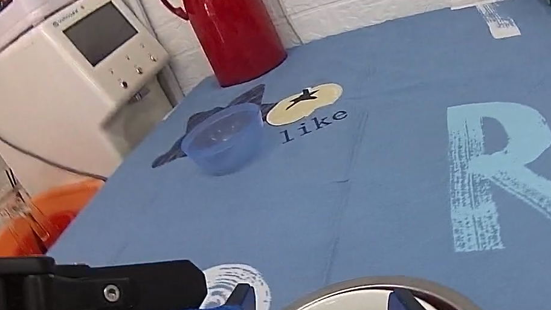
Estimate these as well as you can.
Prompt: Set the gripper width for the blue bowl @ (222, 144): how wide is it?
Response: The width across the blue bowl @ (222, 144) works out to 0.086 m.

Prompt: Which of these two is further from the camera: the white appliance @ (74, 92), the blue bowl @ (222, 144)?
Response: Between the white appliance @ (74, 92) and the blue bowl @ (222, 144), the greater distance from the camera belongs to the white appliance.

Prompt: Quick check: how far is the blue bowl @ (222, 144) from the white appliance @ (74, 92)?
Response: The straight-line distance between the blue bowl @ (222, 144) and the white appliance @ (74, 92) is 0.439 m.

